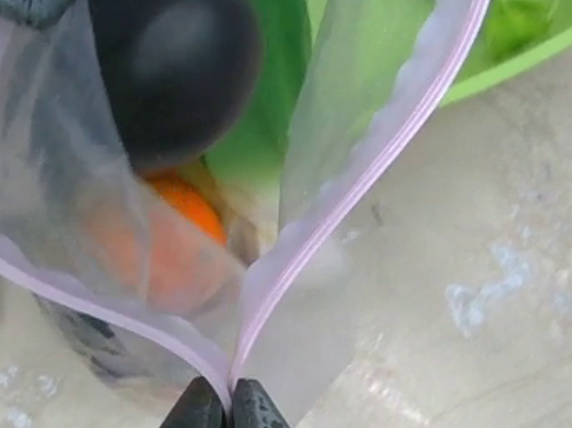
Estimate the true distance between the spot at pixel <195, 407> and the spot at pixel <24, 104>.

2.3 in

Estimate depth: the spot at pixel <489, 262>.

17.8 in

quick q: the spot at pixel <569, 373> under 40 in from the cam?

yep

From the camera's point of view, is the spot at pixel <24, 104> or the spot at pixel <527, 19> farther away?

the spot at pixel <527, 19>

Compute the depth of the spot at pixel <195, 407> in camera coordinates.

4.6 in

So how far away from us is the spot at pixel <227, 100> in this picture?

5.7 in

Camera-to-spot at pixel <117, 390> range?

16.0 in

